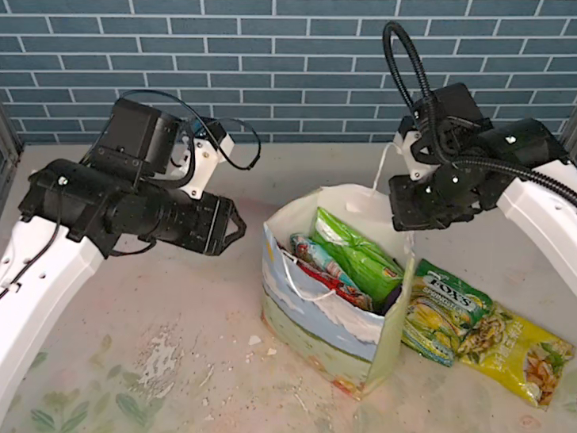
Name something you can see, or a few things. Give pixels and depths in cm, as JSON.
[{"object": "yellow-green snack packet", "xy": [501, 344], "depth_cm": 91.3}]
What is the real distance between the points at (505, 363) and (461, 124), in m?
0.460
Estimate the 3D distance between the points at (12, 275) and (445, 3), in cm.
85.5
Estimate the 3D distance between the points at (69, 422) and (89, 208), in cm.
53.8
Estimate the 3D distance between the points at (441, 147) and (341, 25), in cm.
52.1
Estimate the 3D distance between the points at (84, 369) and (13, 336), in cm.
53.4
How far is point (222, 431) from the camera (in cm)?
86.4
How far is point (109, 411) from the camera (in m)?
0.886
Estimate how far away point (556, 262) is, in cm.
53.0
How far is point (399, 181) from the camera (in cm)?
72.1
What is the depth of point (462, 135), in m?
0.613
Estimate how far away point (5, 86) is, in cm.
114.4
